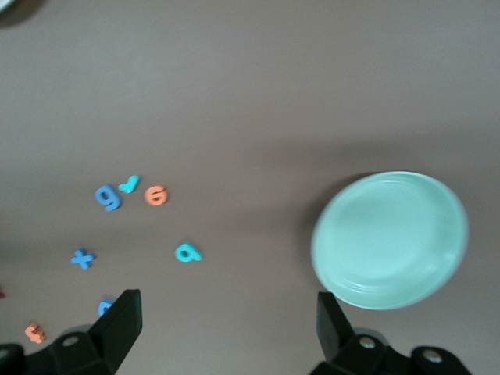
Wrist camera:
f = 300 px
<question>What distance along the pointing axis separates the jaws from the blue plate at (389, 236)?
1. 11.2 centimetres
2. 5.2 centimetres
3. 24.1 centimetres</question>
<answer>3</answer>
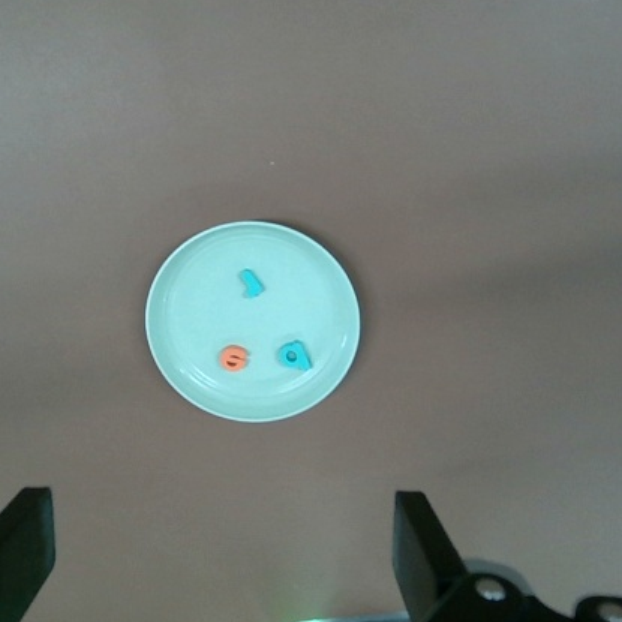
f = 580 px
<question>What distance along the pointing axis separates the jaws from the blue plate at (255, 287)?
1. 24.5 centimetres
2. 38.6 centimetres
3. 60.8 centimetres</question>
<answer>2</answer>
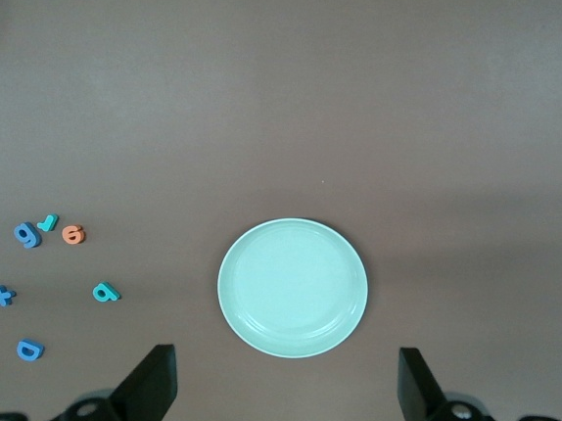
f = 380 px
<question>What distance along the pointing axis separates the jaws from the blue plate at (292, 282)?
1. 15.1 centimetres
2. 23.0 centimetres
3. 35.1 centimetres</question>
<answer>3</answer>
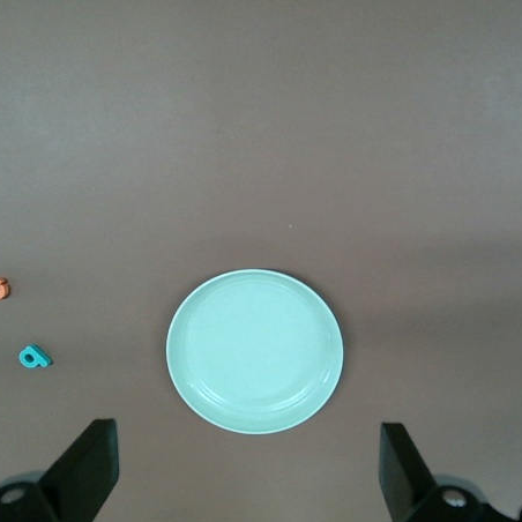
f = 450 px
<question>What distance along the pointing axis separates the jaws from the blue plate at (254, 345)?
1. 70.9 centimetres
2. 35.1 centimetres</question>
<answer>2</answer>
